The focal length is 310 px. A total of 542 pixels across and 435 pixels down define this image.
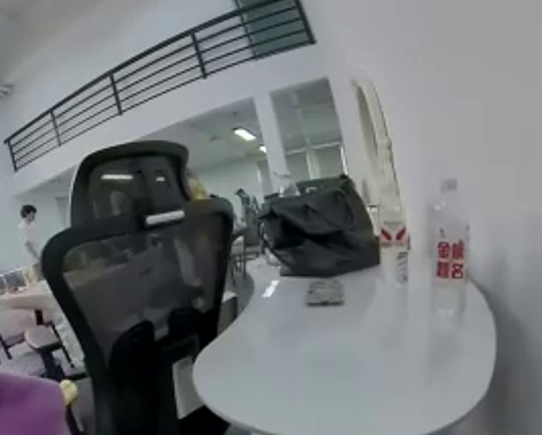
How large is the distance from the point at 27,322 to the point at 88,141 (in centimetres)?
425.2

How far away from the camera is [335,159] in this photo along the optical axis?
465.6 cm

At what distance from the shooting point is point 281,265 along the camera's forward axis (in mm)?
931

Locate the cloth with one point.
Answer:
(9, 423)

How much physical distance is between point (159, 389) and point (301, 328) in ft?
1.226

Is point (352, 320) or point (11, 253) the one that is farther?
point (11, 253)

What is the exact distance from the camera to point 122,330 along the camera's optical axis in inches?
23.35

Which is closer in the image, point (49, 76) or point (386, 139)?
point (386, 139)

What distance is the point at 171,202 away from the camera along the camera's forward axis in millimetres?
632

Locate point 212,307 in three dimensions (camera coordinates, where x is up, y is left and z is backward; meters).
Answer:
(-0.242, 0.149, -0.814)

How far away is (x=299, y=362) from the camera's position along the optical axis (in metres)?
0.417

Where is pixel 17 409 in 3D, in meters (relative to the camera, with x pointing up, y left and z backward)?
(-0.180, 0.229, -0.181)

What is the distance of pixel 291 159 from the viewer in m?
4.685

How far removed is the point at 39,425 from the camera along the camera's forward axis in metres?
0.190

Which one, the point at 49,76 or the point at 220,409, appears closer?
the point at 220,409

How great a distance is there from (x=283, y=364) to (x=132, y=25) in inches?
219.31

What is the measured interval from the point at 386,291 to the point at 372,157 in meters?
1.417

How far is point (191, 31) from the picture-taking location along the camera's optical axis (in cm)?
440.1
